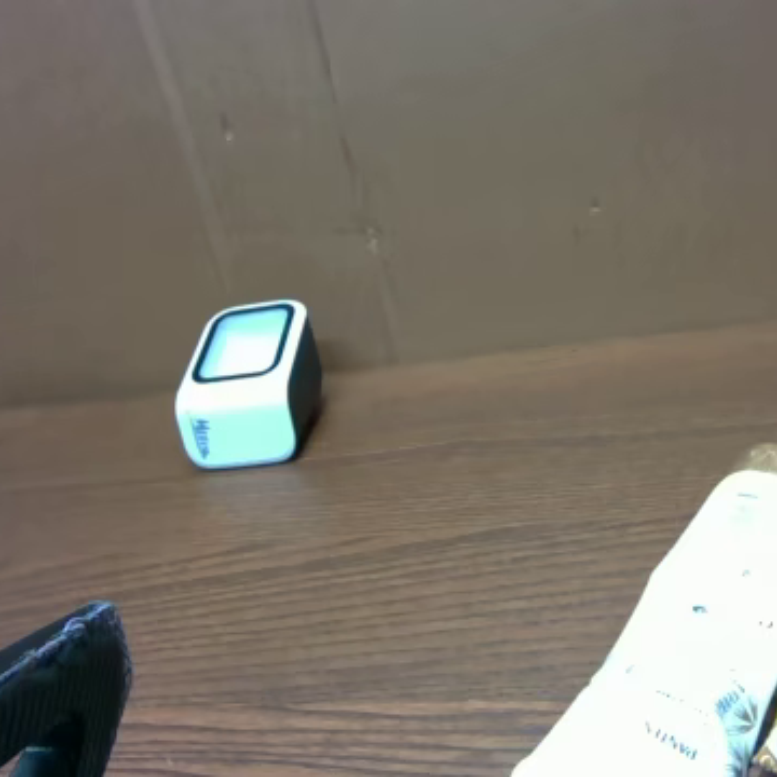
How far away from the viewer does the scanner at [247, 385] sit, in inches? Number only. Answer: 20.3
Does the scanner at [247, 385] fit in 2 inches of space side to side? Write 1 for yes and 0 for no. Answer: 0
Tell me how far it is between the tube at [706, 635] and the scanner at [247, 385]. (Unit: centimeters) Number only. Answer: 36.6
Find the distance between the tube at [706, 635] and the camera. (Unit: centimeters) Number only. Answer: 26.8
